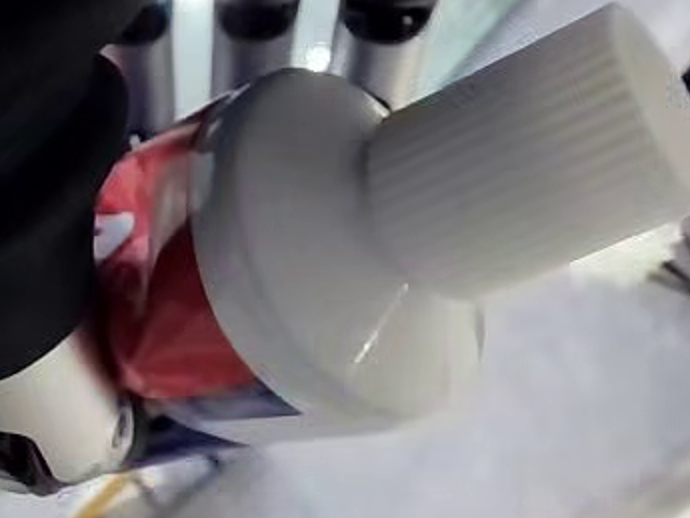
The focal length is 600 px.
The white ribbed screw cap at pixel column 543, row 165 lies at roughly 0.080 m from the camera.
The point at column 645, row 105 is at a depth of 0.077 m.
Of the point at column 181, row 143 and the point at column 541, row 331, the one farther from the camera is the point at column 541, row 331.
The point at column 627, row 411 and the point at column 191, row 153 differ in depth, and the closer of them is the point at column 191, row 153.
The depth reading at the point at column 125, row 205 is 0.109 m.
